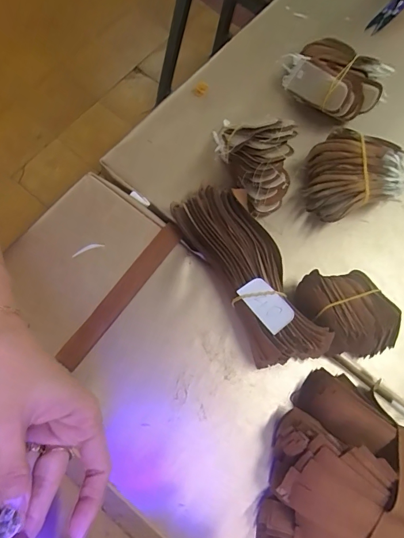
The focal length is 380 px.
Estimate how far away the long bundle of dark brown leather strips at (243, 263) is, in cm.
34.9
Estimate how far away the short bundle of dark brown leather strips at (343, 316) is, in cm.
34.0
